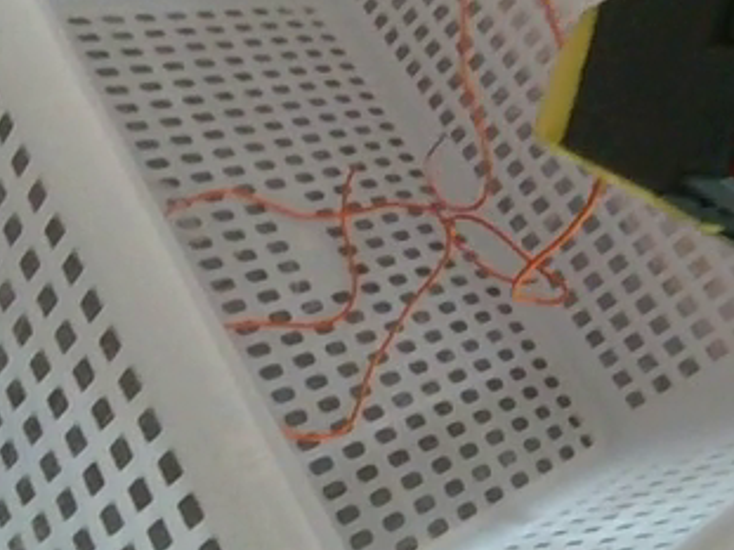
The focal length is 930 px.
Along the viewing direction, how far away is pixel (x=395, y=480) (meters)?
0.337 meters.
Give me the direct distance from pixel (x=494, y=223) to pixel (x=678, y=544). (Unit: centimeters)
20.3 centimeters.
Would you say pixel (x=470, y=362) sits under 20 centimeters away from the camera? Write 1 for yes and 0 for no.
0
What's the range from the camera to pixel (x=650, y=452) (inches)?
14.9 inches.
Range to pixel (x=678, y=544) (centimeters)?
25.6 centimeters.
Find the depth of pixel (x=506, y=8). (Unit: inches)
16.7 inches.
